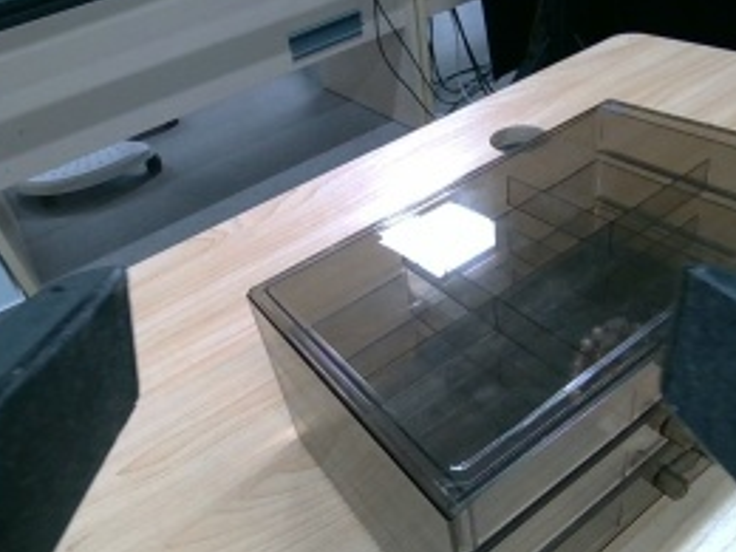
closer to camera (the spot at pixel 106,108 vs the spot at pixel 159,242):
the spot at pixel 106,108
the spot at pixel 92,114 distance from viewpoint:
1.27 metres
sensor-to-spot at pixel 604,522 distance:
0.25 metres
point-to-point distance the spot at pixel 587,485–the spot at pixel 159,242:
1.44 metres
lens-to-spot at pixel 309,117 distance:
1.94 metres
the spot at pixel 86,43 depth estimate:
1.20 metres
